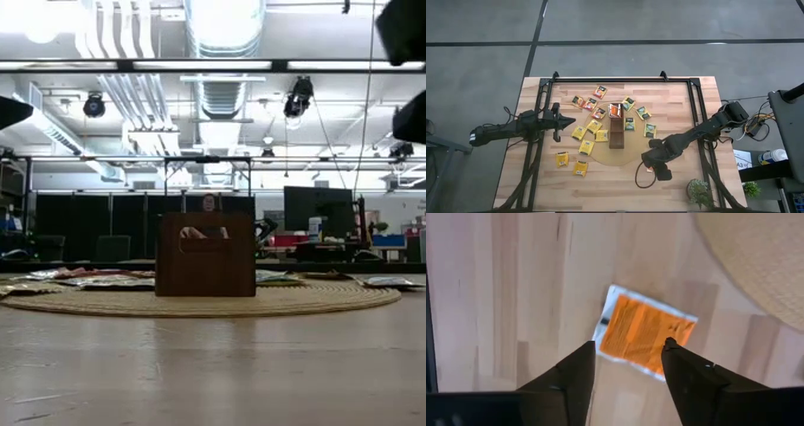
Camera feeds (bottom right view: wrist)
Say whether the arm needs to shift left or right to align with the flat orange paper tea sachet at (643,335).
right
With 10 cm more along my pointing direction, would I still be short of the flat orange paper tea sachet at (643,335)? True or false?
False
